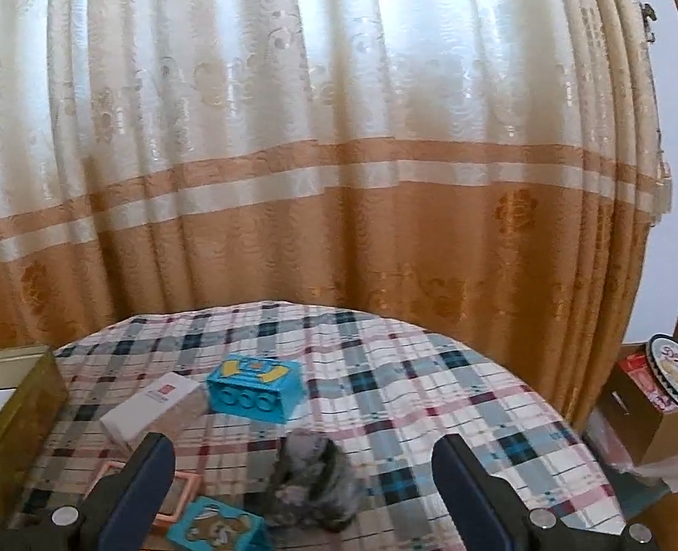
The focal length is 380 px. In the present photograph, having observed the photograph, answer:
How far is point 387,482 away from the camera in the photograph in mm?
200

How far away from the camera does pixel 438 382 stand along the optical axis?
283mm

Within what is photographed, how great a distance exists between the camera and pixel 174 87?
0.40 metres

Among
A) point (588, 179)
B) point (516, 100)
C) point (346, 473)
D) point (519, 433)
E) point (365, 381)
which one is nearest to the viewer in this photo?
point (346, 473)

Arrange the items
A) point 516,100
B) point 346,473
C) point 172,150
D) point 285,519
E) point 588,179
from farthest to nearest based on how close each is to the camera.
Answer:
point 516,100 > point 588,179 > point 172,150 > point 346,473 > point 285,519

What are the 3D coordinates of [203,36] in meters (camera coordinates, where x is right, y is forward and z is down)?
(-0.158, 0.392, -0.309)

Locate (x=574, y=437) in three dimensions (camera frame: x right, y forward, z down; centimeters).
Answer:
(16.3, 20.5, 10.0)

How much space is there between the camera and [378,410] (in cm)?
26.5

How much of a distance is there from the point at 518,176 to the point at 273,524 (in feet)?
2.07

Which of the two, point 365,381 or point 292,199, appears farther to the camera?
point 292,199

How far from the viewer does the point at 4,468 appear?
6.26 inches

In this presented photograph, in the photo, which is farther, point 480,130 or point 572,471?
point 480,130

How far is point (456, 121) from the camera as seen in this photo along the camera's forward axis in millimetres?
516

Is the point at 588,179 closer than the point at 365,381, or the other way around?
the point at 365,381

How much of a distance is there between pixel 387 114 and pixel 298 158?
0.444 ft

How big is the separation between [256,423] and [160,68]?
0.43m

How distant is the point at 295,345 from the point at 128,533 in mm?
296

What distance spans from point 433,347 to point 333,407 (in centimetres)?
11.3

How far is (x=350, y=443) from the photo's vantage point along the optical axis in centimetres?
23.5

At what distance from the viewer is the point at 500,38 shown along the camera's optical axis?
1.644ft

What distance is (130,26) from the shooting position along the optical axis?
14.64 inches

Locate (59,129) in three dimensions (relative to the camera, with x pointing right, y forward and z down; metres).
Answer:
(-0.363, 0.387, -0.216)

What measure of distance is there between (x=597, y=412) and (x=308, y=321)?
0.79 m
